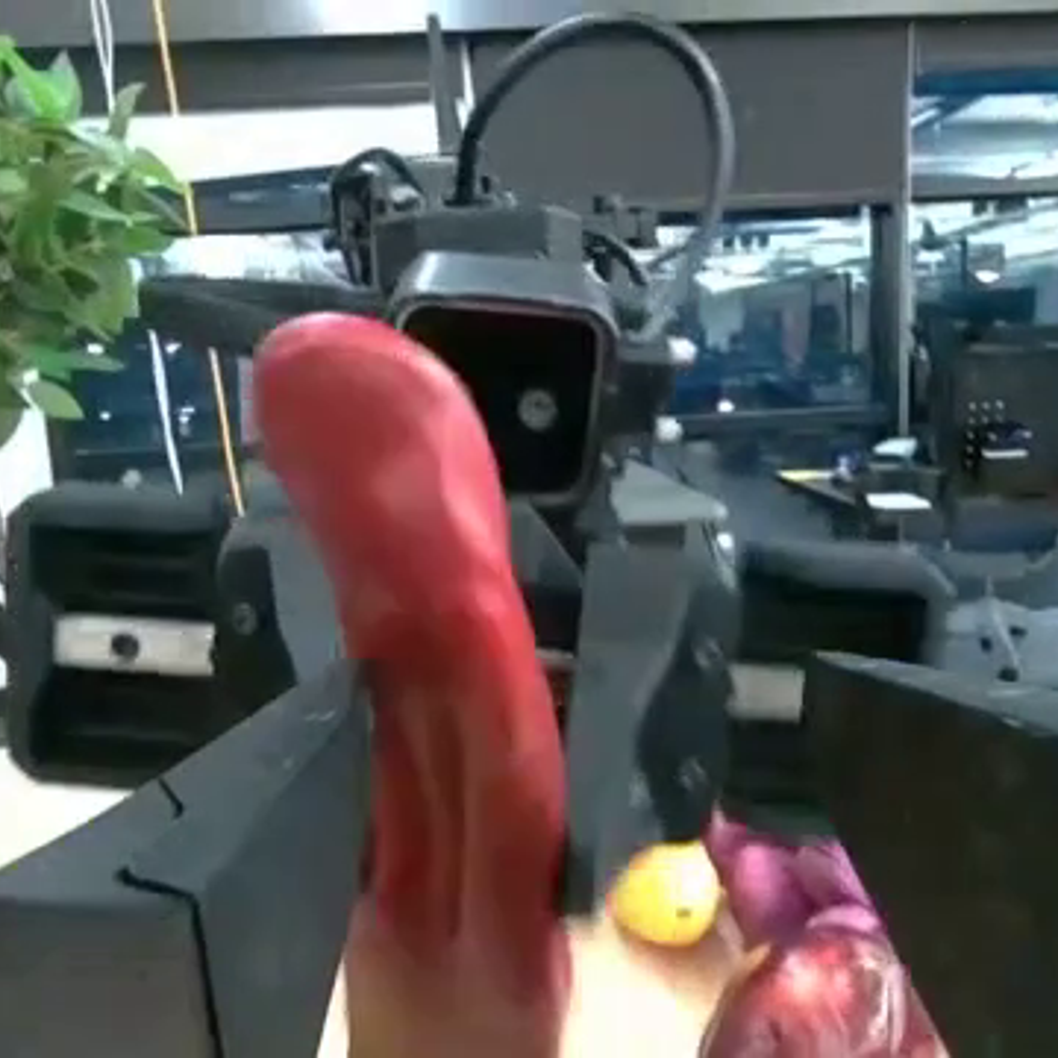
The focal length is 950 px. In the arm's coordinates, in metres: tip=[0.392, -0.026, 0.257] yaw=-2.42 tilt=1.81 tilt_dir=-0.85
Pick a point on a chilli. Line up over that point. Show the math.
Chilli: at (427, 677)
Where the gripper would land: (600, 858)
Gap right in the picture: about -0.019 m
Gap up in the picture: about 0.002 m
Picture right, in the arm's axes = (cos(yaw), sin(yaw)) = (cos(-2.42), sin(-2.42)) = (-0.751, -0.661)
Picture up, in the arm's axes = (-sin(yaw), cos(yaw)) = (0.661, -0.751)
Move = gap right * picture right + gap up * picture up = -0.019 * (-0.751, -0.661) + 0.002 * (0.661, -0.751) = (0.016, 0.011) m
New position = tip + move = (0.392, -0.026) + (0.016, 0.011) = (0.408, -0.015) m
Length of the move = sqrt(0.016^2 + 0.011^2) = 0.019 m
Lined up before moving (within 0.02 m)? 0.019 < 0.02, so yes
